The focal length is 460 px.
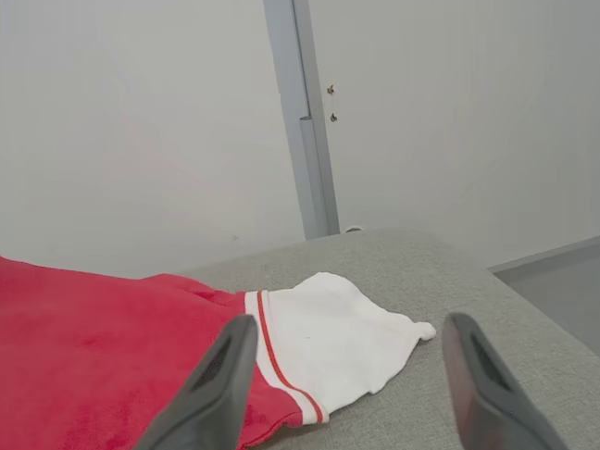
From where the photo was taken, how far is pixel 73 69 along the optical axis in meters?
0.529

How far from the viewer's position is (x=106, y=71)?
53.8 cm

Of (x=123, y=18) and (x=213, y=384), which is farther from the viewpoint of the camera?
(x=123, y=18)

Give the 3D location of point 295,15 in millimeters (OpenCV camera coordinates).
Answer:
(-5, -274, 610)

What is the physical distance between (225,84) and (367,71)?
0.218 metres

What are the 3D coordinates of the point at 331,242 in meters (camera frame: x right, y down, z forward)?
(0.034, 0.019, 0.498)

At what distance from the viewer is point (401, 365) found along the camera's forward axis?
29.7 cm

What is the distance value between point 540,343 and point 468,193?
0.533 m

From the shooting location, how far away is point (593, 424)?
0.770 feet

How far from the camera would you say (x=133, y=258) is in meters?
0.621

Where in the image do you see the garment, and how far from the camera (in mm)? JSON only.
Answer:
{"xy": [25, 379], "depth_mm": 302}

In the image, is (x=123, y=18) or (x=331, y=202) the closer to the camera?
(x=123, y=18)

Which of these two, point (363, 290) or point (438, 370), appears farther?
point (363, 290)

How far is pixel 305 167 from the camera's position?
27.13 inches

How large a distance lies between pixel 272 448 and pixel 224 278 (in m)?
0.209

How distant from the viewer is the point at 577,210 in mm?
886

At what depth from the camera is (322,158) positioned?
27.29 inches

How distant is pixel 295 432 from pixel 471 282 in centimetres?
20.4
